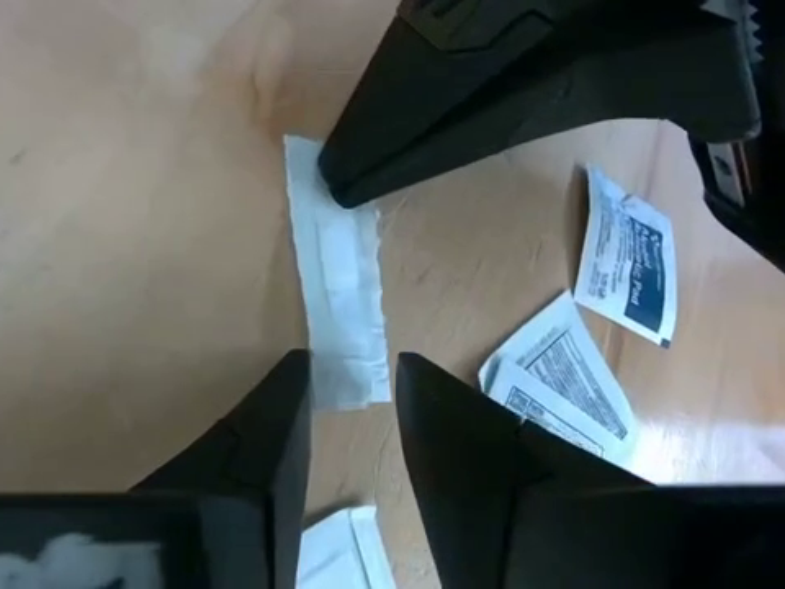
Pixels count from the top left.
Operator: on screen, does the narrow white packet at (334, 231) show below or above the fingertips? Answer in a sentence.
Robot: The narrow white packet at (334, 231) appears above the fingertips in the photo.
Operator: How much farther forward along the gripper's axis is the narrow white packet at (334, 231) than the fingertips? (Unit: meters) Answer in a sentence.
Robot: The approach depth from the fingertips to the narrow white packet at (334, 231) is about 0.017 m.
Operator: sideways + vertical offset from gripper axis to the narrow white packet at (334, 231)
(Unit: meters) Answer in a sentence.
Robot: Lining the jaws up with the narrow white packet at (334, 231) requires a translation of 0.006 m left and 0.028 m up.
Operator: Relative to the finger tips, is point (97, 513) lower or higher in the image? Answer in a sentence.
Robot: Point (97, 513) is lower in the image.
